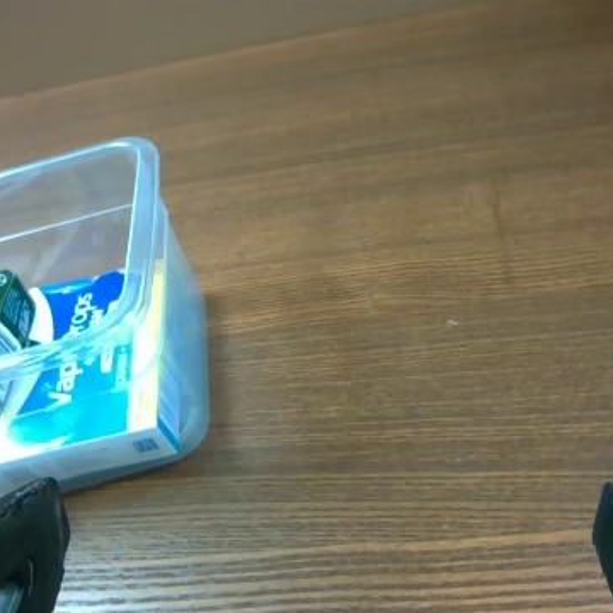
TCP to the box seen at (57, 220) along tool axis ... 8.1 inches
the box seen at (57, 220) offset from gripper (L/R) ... left 6.0 inches
